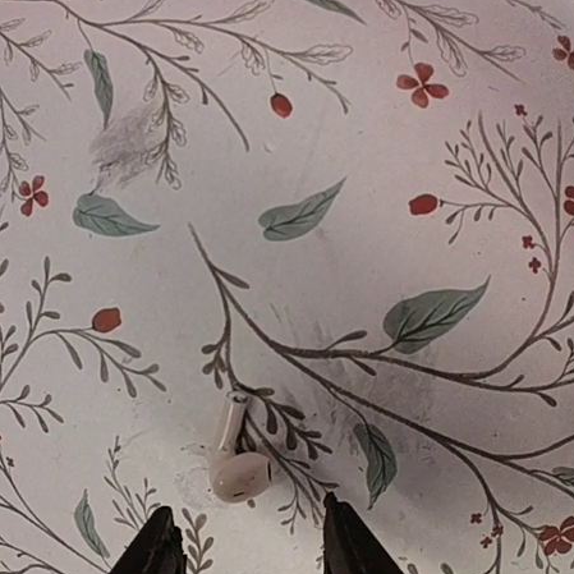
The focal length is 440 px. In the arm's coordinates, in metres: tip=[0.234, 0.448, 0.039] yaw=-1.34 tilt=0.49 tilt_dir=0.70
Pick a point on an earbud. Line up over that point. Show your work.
Earbud: at (239, 476)
Where the gripper would land: (273, 479)
Gap right in the picture ~ -0.010 m
Gap up in the picture ~ 0.002 m
Picture right, in the arm's axes = (cos(yaw), sin(yaw)) = (cos(-1.34), sin(-1.34)) = (0.229, -0.973)
Picture up, in the arm's axes = (-sin(yaw), cos(yaw)) = (0.973, 0.229)
Move = gap right * picture right + gap up * picture up = -0.010 * (0.229, -0.973) + 0.002 * (0.973, 0.229) = (0.000, 0.010) m
Target = tip + move = (0.234, 0.448) + (0.000, 0.010) = (0.234, 0.458) m
Length of the move = sqrt(0.000**2 + 0.010**2) = 0.010 m
Lined up before the move (within 0.02 m)? 0.010 < 0.02, so yes
